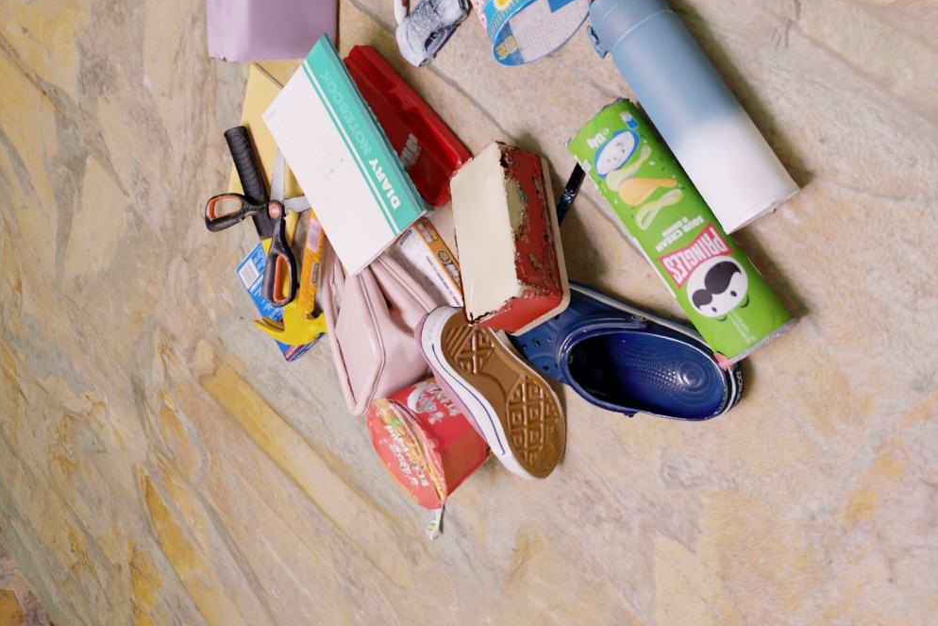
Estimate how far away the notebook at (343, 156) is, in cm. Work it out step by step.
Edge pixels: (293, 75), (391, 244)
Physical size across the line of sight ~ 20.4 cm
Size in pixels = sqrt((391 - 293)**2 + (244 - 75)**2) = 195 px
Focal length ~ 870 px
Distance from the camera = focal length * physical size / size in pixels = 870 * 20.4 / 195 = 91.0 cm
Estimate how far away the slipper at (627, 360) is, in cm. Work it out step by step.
Edge pixels: (532, 328), (733, 406)
Physical size across the line of sight ~ 20.1 cm
Size in pixels = sqrt((733 - 532)**2 + (406 - 328)**2) = 216 px
Distance from the camera = focal length * physical size / size in pixels = 870 * 20.1 / 216 = 81.0 cm
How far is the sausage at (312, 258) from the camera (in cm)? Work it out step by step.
Edge pixels: (315, 216), (305, 318)
Physical size across the line of sight ~ 12.6 cm
Size in pixels = sqrt((315 - 305)**2 + (318 - 216)**2) = 102 px
Distance from the camera = focal length * physical size / size in pixels = 870 * 12.6 / 102 = 107.5 cm
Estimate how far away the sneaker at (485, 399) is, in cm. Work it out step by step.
Edge pixels: (435, 309), (556, 467)
Physical size across the line of sight ~ 20.5 cm
Size in pixels = sqrt((556 - 435)**2 + (467 - 309)**2) = 199 px
Distance from the camera = focal length * physical size / size in pixels = 870 * 20.5 / 199 = 89.6 cm
